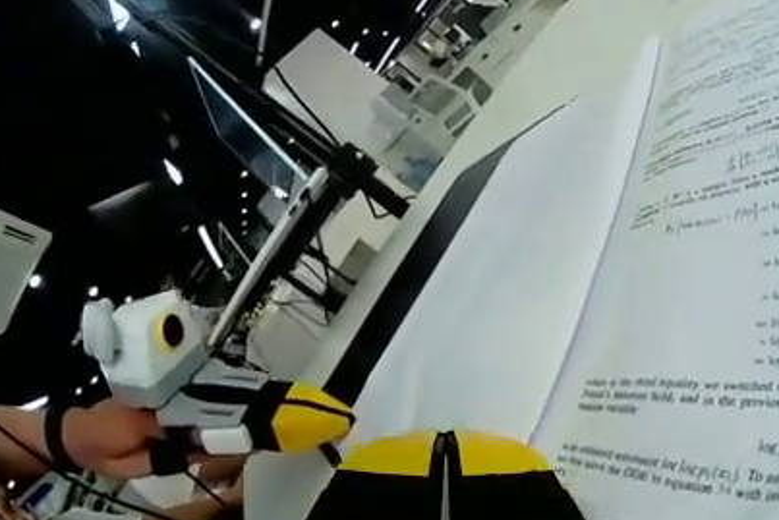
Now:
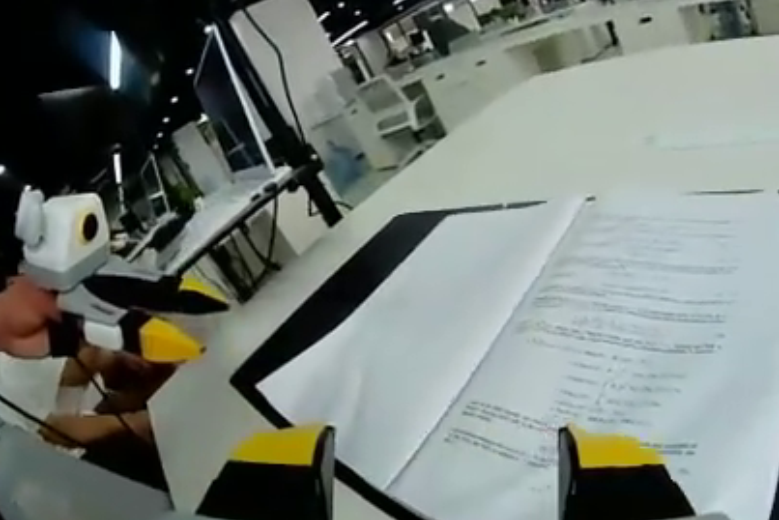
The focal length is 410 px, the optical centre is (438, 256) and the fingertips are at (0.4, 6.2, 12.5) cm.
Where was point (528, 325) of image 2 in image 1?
[658, 207]
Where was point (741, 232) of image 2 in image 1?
out of view
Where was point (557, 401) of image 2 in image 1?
[769, 321]
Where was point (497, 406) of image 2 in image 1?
[644, 379]
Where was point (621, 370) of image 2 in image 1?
out of view
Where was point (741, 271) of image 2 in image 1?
out of view
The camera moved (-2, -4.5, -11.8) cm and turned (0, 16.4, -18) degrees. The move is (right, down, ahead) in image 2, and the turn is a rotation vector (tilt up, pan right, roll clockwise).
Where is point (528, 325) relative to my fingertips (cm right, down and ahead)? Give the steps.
In image 1: (658, 207)
Lens distortion: large, but it mostly cancels out here
With the camera's turn undone = (658, 207) rotated by (0, -16.4, 18) degrees = (529, 258)
Parallax in y = 258 - 325 = -67 px
Pixels from centre = 258 - 256 = 2 px
Depth = (focal length × move down - pixels from centre × move ahead) / parallax = (410 × (-4.5) - 2 × (-11.8)) / (-67) = (-1845 - (-23.6)) / (-67) = -1821.4 / (-67) = 27.2 cm
Right of the camera ≈ 6.1 cm
Down from the camera ≈ 4.8 cm
Offset = (right, down, depth) - fingertips = (6.1, 4.8, 27.2) - (0.4, 6.2, 12.5) = (5.7, -1.4, 14.7) cm
Between the fingers? no
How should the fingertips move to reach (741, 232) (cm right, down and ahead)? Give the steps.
In image 1: out of view, so can't triangulate
Depth ≈ 23.2 cm
Right of the camera ≈ 21.4 cm
Down from the camera ≈ -1.6 cm
Offset = (right, down, depth) - fingertips = (21.4, -1.6, 23.2) - (0.4, 6.2, 12.5) = (21.0, -7.8, 10.7) cm
Between the fingers? no
